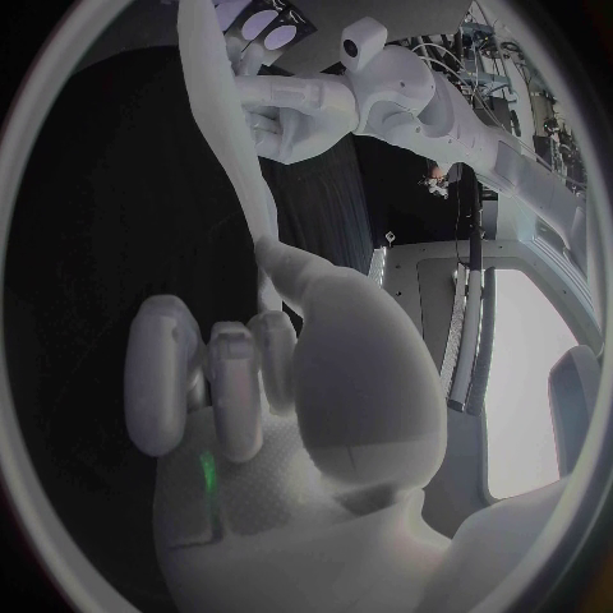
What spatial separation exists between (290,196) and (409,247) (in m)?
2.53

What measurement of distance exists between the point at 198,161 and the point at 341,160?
5.280 ft

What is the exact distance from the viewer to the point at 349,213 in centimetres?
178.0

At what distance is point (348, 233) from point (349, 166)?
738 millimetres

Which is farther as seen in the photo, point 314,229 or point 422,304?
point 422,304

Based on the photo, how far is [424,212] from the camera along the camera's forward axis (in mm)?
2143

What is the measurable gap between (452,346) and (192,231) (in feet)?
2.76

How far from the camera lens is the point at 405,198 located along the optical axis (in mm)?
2179

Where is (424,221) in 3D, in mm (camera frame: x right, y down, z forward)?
(1971, -1086, 2217)

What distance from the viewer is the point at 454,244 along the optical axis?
203.6 centimetres

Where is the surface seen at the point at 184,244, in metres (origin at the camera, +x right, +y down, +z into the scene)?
(-0.377, -0.159, 0.466)

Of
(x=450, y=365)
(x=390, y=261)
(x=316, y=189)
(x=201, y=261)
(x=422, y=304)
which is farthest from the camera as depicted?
(x=390, y=261)

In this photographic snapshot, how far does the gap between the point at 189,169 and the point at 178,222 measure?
165mm

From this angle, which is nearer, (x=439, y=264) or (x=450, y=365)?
(x=450, y=365)

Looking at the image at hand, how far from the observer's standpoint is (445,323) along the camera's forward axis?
1459 millimetres

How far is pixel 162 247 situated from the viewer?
1.339 feet

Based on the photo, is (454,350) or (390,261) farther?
(390,261)

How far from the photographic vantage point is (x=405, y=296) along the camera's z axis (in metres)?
1.96

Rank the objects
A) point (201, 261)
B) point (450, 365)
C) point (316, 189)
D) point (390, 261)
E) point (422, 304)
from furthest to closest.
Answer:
point (390, 261) → point (422, 304) → point (316, 189) → point (201, 261) → point (450, 365)

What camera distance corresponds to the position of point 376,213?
255.5cm

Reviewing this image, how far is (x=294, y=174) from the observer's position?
92.7 centimetres

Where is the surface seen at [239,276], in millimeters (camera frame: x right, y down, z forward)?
(-239, -92, 634)

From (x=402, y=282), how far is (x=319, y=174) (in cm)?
167.0
